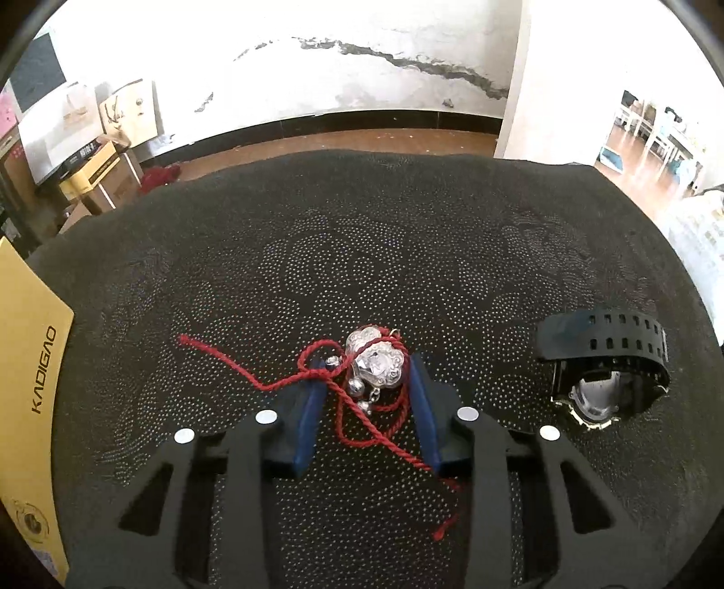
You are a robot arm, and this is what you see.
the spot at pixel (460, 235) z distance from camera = 17.7 centimetres
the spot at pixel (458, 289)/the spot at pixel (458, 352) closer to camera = The spot at pixel (458, 352)
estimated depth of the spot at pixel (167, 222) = 20.1 centimetres
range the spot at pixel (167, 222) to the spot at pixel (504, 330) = 27.7 centimetres
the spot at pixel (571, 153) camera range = 102.6 centimetres
